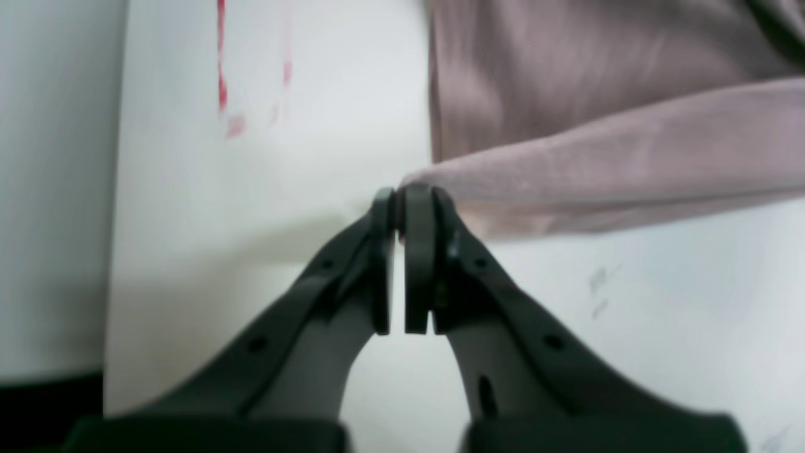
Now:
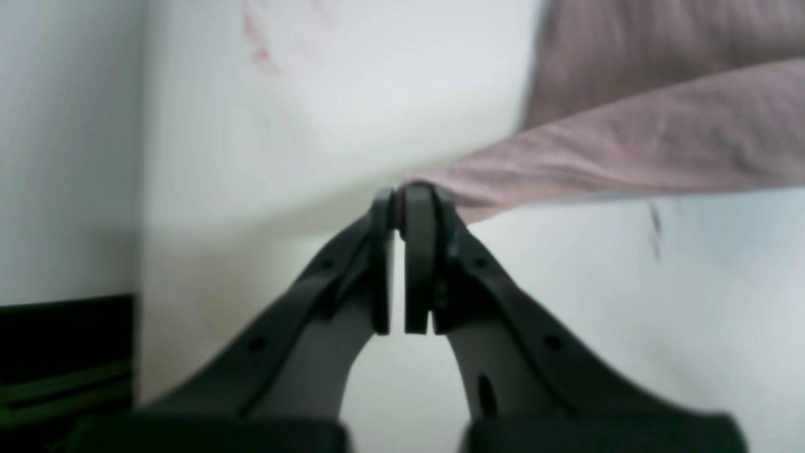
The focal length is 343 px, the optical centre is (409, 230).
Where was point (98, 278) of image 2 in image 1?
[60, 355]
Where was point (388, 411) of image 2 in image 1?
out of view
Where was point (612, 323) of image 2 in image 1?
hidden
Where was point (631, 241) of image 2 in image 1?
[581, 305]
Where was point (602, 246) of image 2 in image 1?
[557, 310]
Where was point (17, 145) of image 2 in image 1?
out of view
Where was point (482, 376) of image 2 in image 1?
on the gripper
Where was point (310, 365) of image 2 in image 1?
on the gripper
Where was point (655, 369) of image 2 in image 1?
hidden
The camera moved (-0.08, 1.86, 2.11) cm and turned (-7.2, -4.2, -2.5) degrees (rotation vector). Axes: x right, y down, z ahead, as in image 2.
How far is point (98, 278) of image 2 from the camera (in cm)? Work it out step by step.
Match in image 1: (60, 355)
Lens distortion: too large to triangulate
Depth: about 43.7 cm
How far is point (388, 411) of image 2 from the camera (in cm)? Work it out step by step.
Match in image 1: out of view, so can't triangulate
Depth: about 23.5 cm
